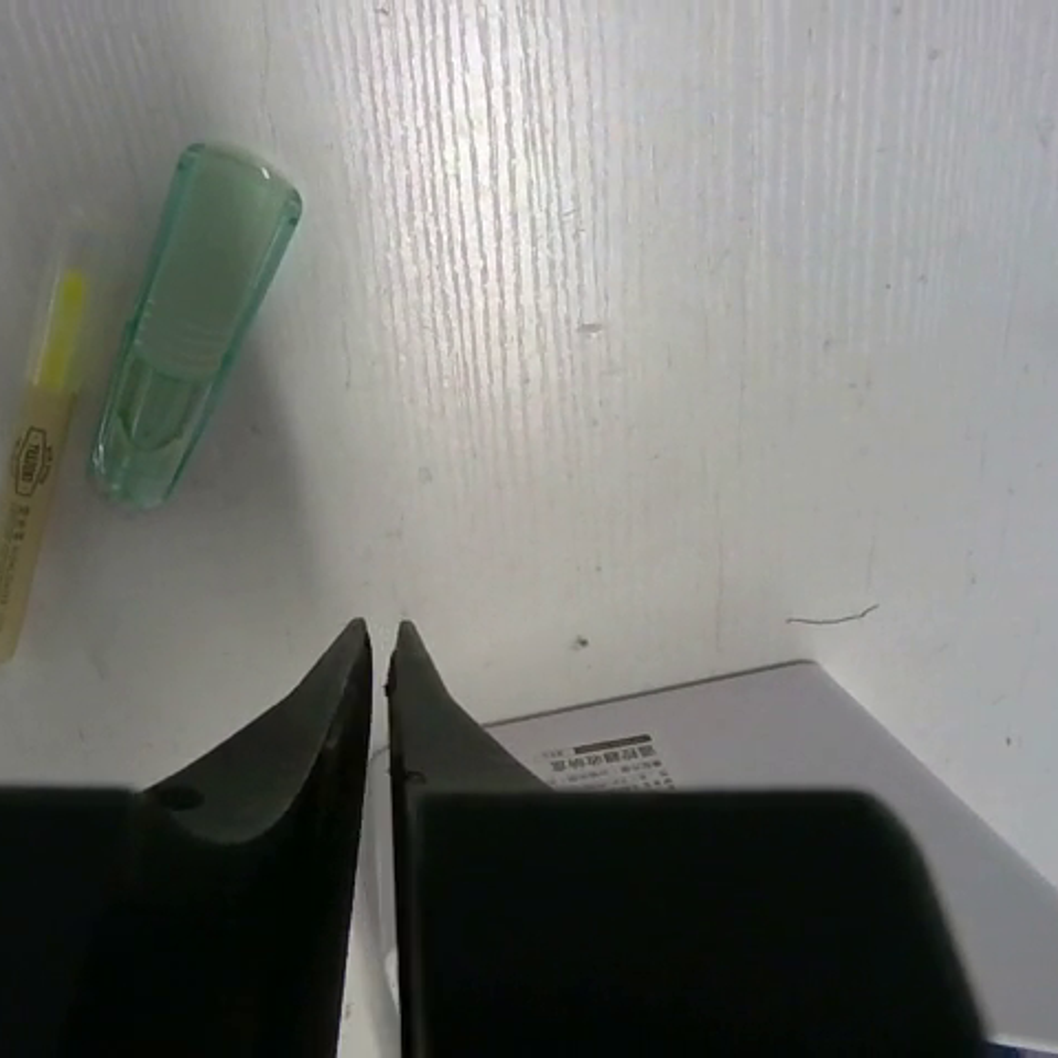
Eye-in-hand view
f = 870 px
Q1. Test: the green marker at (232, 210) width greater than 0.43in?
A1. Yes.

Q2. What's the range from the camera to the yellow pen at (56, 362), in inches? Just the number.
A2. 7.6

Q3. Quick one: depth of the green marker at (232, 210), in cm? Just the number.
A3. 17.8

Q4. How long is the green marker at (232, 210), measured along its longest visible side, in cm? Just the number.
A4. 8.3

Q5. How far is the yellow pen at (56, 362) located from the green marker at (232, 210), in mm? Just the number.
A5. 53

